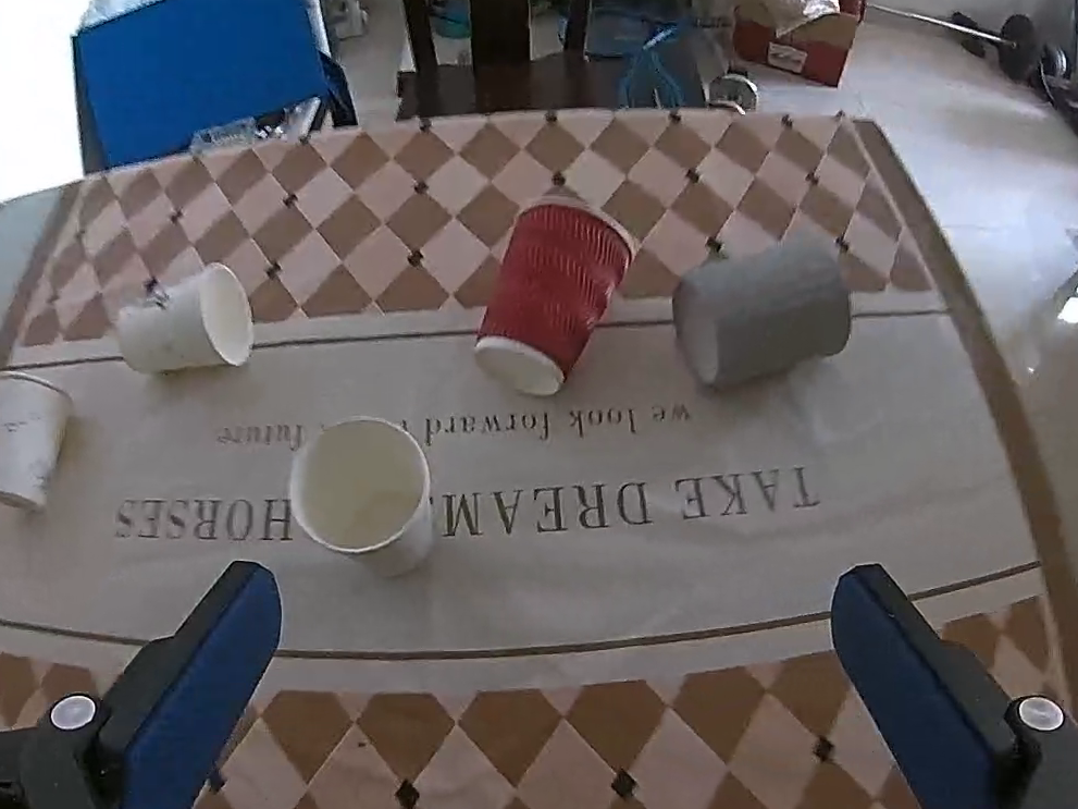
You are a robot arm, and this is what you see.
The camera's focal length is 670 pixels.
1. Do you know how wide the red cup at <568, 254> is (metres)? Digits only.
0.071
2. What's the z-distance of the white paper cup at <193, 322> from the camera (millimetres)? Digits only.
410
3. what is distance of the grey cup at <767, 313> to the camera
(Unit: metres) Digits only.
0.403
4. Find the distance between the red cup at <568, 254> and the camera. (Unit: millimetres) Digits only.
424
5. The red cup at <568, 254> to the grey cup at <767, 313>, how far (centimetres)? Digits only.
13.1
